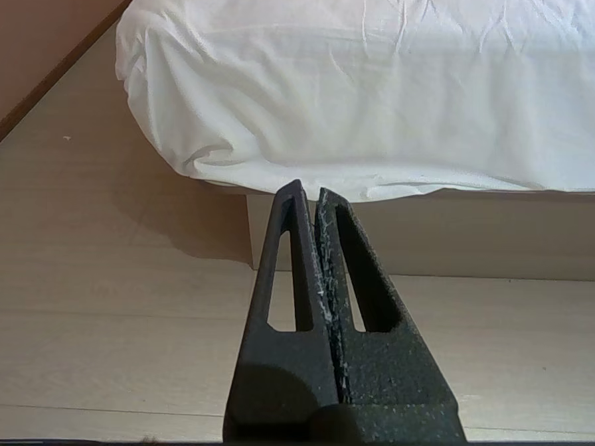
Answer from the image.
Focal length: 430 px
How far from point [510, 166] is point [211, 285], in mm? 616 millimetres
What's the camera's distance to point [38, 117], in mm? 1418 millimetres
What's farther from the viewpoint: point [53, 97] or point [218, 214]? point [53, 97]
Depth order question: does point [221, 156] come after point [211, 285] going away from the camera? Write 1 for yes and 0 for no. 0
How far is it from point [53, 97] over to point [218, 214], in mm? 915 millimetres
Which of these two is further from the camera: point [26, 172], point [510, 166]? point [26, 172]
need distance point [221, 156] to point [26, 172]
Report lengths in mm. 839 millimetres
